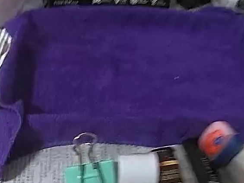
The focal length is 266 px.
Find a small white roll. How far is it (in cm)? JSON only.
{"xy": [138, 170], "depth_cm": 21.1}
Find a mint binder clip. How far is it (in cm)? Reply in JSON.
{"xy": [90, 176], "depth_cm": 21.7}
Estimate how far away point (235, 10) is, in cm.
35.1
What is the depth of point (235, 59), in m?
0.34
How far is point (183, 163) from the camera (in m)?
0.24
